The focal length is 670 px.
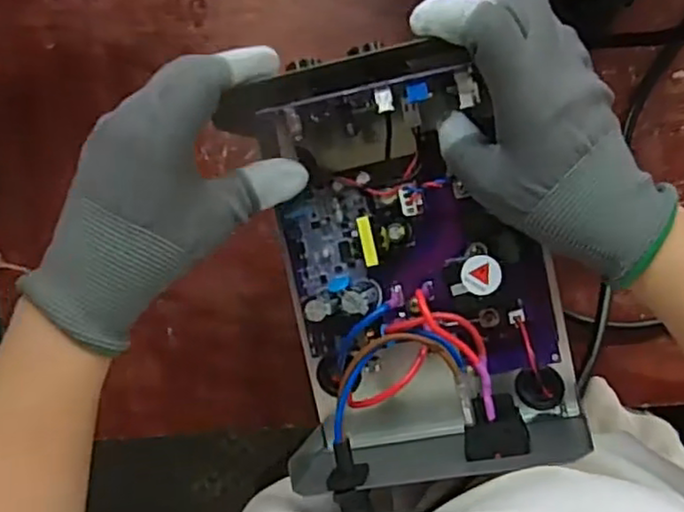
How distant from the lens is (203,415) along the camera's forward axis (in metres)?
0.559

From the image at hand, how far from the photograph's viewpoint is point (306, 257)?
38.1 centimetres

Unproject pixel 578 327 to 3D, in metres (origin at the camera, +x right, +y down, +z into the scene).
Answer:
(0.171, 0.051, 0.464)

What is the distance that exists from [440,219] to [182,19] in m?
0.289

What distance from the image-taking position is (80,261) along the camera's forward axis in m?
0.310

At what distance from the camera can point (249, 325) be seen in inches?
21.12

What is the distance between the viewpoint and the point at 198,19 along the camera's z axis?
524 millimetres

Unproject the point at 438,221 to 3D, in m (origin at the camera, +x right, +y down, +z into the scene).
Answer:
(0.054, -0.018, 0.359)

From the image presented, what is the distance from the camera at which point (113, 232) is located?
0.306 m

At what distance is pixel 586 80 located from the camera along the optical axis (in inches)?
11.76

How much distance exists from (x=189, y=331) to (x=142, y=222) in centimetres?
25.2

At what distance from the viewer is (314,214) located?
377mm

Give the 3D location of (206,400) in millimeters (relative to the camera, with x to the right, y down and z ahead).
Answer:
(-106, 118, 555)

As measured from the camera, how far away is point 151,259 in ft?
1.021
